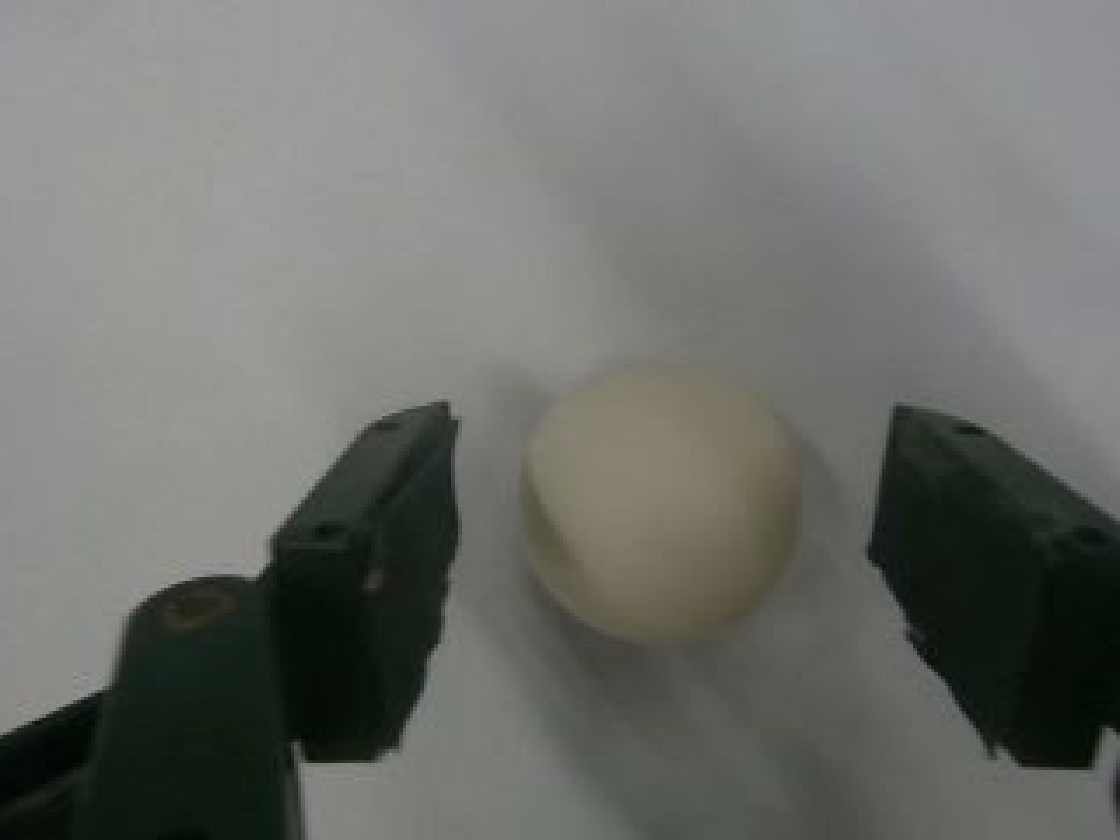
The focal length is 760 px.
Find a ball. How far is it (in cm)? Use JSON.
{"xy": [659, 484], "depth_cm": 9.4}
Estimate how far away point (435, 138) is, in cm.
13.9
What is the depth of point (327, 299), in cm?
13.5
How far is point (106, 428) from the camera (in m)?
0.13
